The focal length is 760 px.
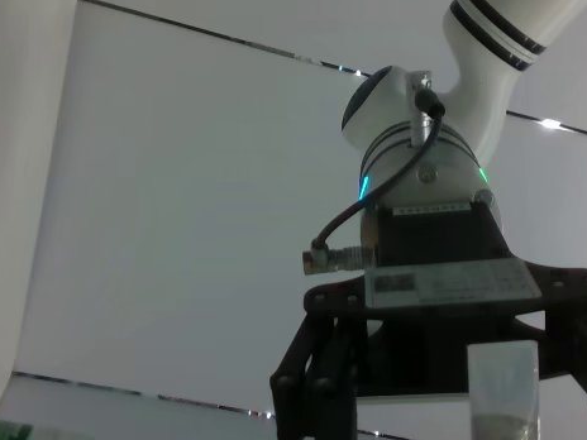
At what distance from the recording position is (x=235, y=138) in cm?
78.0

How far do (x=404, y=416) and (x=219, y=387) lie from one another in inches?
8.58

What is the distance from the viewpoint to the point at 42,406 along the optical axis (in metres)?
0.793

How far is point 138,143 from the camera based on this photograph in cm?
77.5

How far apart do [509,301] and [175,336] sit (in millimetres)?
627

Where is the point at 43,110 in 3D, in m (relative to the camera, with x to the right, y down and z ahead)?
(-0.215, -0.094, 0.671)

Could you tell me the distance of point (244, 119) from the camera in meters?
0.776

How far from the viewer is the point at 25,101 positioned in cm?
58.9

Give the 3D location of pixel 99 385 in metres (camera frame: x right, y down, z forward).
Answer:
(-0.213, 0.182, 0.845)

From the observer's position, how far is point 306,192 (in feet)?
2.628

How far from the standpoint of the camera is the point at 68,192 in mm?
783

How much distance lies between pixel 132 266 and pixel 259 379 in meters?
0.193

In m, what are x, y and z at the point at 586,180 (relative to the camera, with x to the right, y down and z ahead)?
(0.310, -0.042, 0.813)

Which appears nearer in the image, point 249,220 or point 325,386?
point 325,386

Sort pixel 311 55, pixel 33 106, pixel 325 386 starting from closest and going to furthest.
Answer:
pixel 325 386 < pixel 33 106 < pixel 311 55

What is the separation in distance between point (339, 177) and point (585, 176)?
260mm

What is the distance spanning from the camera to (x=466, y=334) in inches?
10.18

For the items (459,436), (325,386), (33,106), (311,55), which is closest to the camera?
(325,386)

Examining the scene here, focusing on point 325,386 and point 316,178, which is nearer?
point 325,386

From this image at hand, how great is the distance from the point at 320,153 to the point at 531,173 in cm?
22.5

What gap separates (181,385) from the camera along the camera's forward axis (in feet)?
2.799

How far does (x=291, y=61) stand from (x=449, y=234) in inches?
18.91

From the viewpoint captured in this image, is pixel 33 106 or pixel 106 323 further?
pixel 106 323
